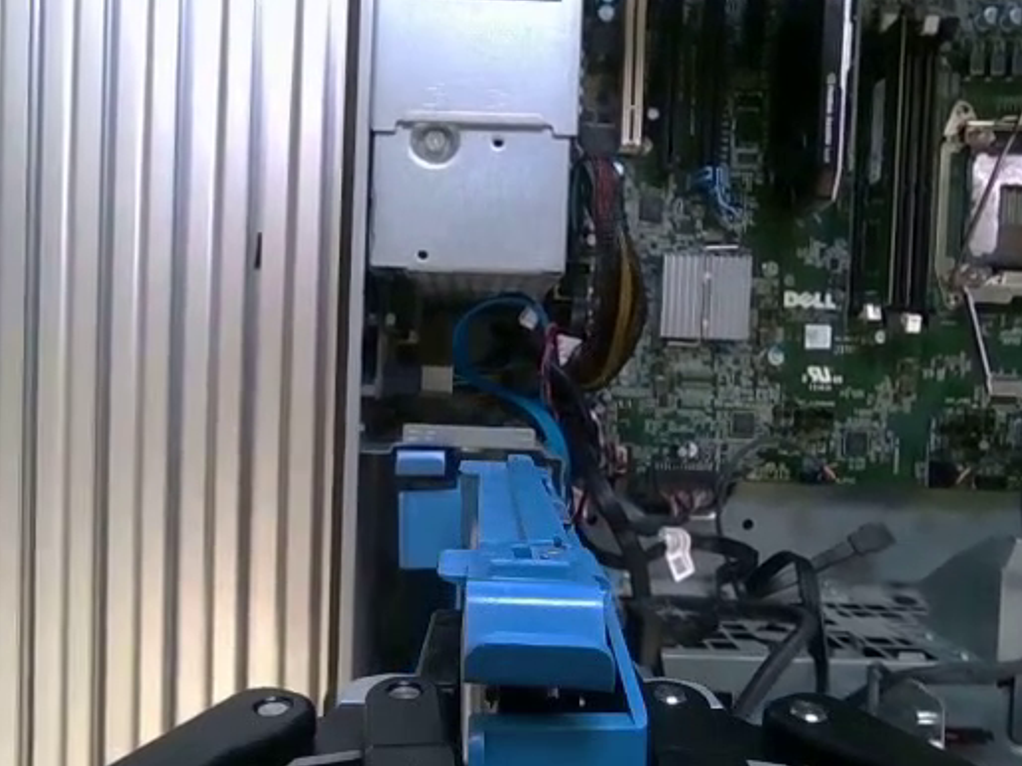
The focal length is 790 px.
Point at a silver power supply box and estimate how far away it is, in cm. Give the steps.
Position in the image: (477, 42)
Opposite edges: (371, 99), (576, 107)
Size in the image = √((576 − 371)² + (107 − 99)²) = 205 px
Real size ≈ 6.5 cm
Depth = focal length × real size / size in the image = 790 × 6.5 / 205 = 25.0 cm
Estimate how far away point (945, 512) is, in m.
0.406
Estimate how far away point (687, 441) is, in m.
0.395
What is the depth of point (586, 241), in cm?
38.4
